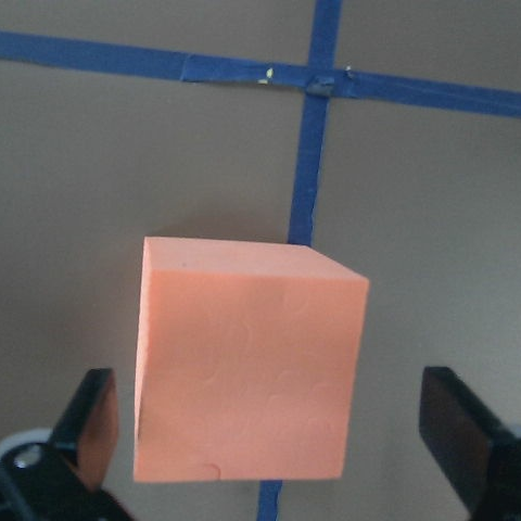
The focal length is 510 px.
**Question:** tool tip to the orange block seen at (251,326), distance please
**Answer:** Around 1.2in

